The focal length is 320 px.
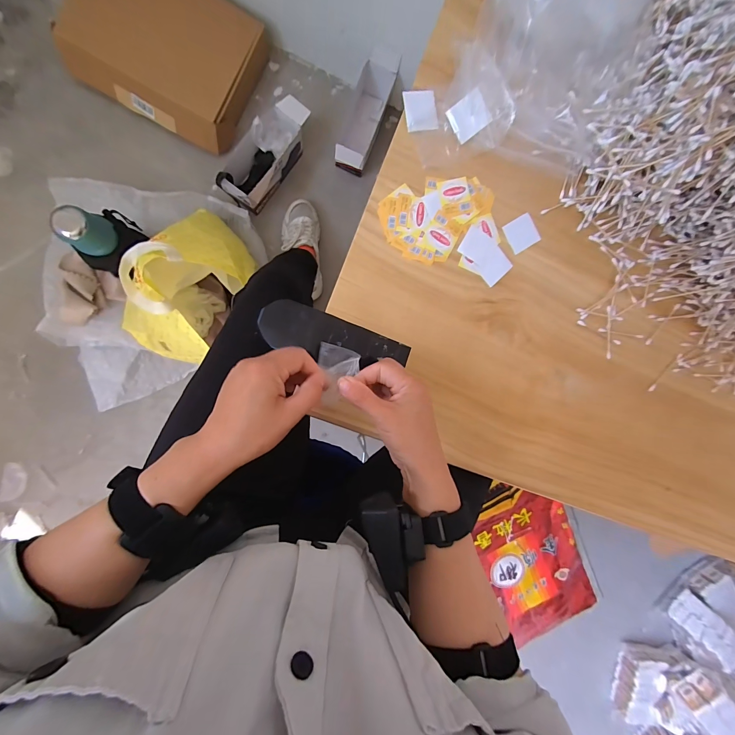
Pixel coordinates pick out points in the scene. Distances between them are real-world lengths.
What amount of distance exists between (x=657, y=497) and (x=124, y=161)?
130.5 centimetres

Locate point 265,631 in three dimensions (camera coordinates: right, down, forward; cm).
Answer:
(-5.6, 14.6, 17.8)

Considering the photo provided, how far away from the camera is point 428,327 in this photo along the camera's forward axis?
39.1 cm

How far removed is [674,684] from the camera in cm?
101.5

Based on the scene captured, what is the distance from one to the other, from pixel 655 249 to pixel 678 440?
0.280 m

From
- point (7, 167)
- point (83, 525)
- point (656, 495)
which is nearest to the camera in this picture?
point (83, 525)

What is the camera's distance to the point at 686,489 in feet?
1.550

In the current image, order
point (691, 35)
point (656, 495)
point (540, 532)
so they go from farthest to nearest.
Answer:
point (540, 532) > point (656, 495) > point (691, 35)

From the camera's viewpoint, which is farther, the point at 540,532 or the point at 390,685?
the point at 540,532

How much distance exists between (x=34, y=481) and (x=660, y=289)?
1.357m

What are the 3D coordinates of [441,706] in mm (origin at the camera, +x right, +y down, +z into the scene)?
(38, 173, 164)

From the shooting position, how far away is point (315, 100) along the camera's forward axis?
34.42 inches

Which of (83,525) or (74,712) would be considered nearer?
(74,712)

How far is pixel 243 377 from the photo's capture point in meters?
0.260

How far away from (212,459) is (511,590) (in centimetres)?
116.1

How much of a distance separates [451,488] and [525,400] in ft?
0.677

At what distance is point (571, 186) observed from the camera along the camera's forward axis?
16.56 inches

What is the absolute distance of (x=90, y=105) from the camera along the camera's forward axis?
0.788 m

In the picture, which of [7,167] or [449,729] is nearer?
[449,729]

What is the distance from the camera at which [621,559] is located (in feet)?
3.478

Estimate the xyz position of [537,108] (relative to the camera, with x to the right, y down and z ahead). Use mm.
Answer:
(209, -319, 395)

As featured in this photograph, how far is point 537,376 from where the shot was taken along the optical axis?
427mm

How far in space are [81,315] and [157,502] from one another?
0.751 meters
